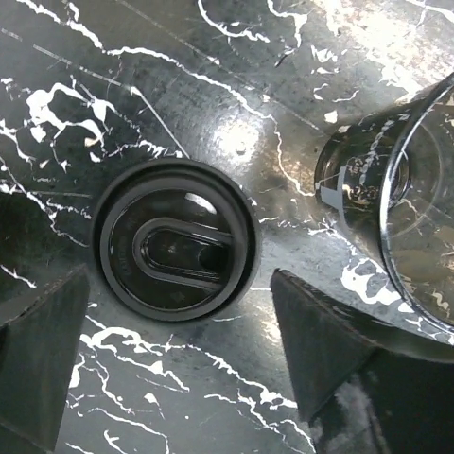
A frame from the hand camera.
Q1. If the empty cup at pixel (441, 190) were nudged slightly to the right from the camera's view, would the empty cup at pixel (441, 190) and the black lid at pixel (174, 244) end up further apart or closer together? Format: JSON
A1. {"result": "further apart"}

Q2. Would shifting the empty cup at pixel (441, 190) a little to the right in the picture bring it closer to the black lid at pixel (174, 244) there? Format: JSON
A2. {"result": "no"}

